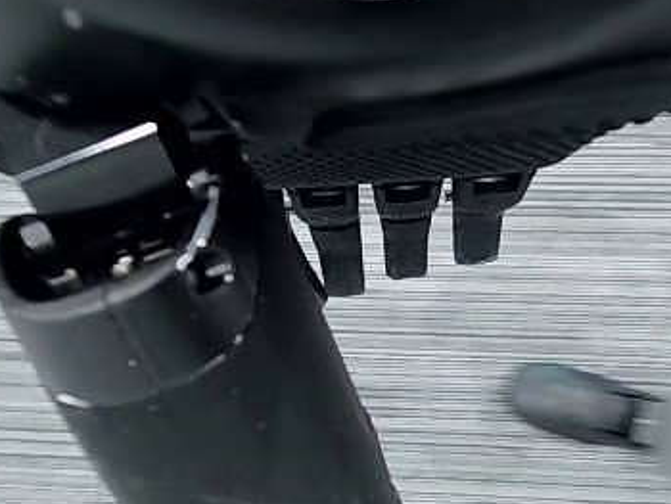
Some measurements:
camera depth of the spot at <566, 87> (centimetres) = 6.4
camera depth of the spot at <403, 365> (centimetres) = 61.2
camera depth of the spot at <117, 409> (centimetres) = 5.9
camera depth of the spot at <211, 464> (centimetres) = 6.3
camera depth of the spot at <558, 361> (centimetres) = 59.3
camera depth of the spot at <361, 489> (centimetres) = 8.0
